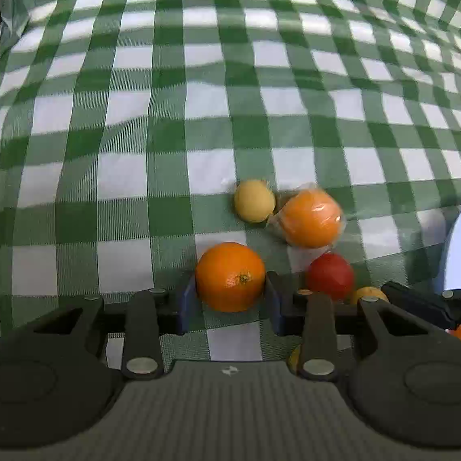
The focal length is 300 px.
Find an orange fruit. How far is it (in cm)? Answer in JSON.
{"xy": [230, 272], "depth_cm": 13.8}
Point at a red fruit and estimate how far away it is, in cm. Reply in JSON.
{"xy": [331, 275], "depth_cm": 17.1}
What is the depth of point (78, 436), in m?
0.04
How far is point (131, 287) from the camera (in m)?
0.17
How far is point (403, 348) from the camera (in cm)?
6.0
